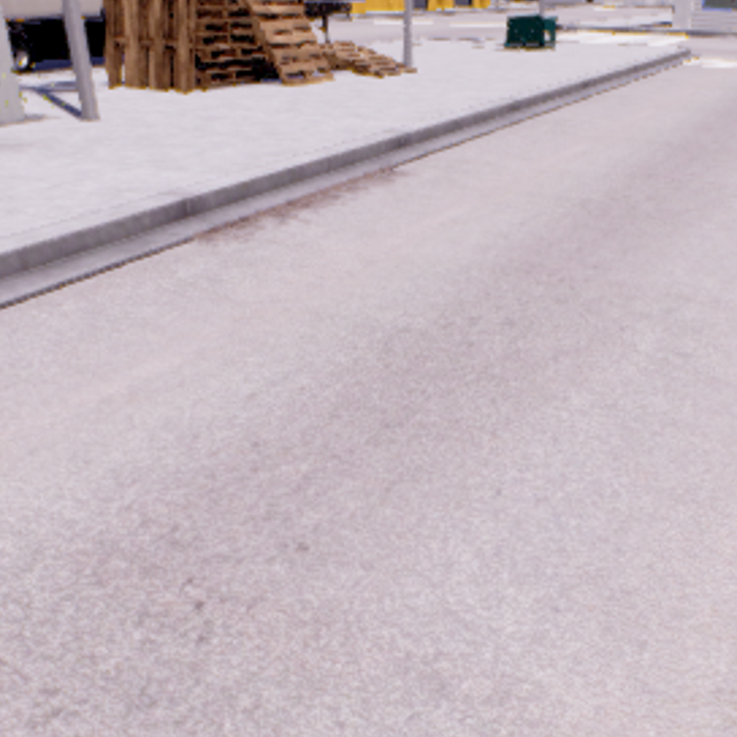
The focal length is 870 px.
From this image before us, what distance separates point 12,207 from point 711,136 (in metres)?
11.4

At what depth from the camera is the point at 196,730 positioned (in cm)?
278

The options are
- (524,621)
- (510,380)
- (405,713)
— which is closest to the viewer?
(405,713)

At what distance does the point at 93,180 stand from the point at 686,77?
20595 mm

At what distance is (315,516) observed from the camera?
404 cm

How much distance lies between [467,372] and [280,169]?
5.78 metres

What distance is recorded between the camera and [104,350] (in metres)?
6.10

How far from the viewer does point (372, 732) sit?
2736 mm

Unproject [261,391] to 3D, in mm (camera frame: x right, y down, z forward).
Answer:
(-632, 179, 5417)

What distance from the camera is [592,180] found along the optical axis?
11.7 m

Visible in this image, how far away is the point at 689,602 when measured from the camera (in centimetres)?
334

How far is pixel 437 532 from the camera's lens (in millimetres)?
3881

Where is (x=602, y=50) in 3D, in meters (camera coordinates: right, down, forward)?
(8.31, -10.73, 32.01)

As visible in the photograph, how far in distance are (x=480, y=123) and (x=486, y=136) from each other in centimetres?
103

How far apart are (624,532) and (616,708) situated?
3.84 ft

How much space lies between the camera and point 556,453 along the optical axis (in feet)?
15.0

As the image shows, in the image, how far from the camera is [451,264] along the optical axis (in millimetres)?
8022

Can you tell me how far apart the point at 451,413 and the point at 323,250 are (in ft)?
12.3

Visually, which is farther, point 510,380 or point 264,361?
point 264,361

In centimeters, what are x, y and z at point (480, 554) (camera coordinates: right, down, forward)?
(50, 83, 371)

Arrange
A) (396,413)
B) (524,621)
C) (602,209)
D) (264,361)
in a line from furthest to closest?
(602,209) → (264,361) → (396,413) → (524,621)

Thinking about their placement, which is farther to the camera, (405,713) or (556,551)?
(556,551)

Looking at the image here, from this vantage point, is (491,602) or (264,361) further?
(264,361)
